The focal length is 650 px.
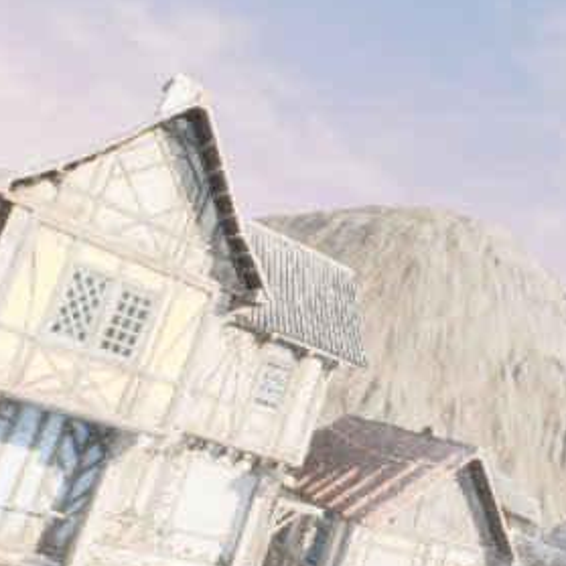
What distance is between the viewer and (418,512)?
1898cm

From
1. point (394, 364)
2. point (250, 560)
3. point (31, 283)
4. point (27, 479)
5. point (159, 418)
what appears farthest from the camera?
point (394, 364)

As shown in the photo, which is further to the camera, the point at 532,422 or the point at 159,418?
the point at 532,422

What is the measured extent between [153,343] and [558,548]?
112 feet

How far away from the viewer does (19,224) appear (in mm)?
11517

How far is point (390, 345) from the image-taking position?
2972 inches

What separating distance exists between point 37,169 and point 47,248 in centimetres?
146

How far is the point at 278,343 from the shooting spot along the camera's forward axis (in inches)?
665

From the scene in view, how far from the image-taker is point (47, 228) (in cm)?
1170

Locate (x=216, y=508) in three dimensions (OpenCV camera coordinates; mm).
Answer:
(-1635, 5816, 16583)

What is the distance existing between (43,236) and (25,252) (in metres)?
0.42

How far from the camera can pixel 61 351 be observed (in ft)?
38.3

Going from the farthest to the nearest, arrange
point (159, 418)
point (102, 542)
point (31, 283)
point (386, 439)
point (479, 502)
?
point (386, 439), point (479, 502), point (102, 542), point (159, 418), point (31, 283)

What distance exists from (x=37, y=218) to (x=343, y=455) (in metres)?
14.4

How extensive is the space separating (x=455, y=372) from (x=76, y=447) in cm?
6518

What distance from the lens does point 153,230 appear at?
40.7 ft

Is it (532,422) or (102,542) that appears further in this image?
(532,422)

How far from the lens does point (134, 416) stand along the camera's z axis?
12136mm

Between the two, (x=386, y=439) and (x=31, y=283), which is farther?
(x=386, y=439)

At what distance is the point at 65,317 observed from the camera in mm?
11745

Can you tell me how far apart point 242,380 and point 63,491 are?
189 inches

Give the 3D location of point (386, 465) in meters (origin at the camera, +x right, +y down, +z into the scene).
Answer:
(3.42, 5.97, 20.47)

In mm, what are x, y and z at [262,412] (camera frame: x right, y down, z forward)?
(-441, 3374, 16574)
